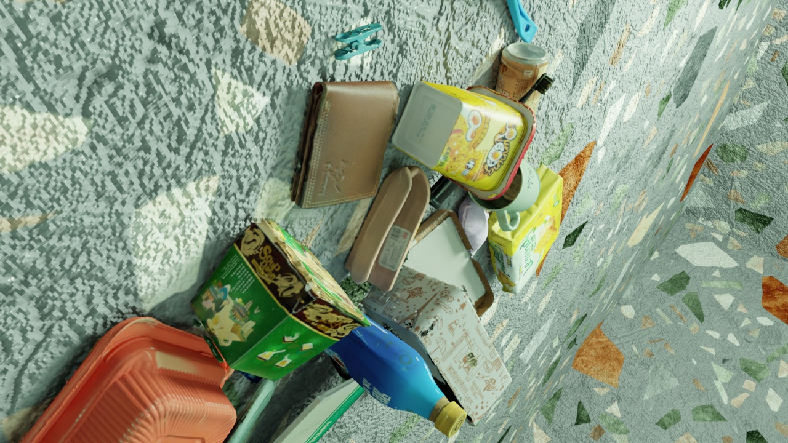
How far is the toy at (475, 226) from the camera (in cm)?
85.5
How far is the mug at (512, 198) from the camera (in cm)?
81.2
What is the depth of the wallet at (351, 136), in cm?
53.7
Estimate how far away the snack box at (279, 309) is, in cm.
52.0
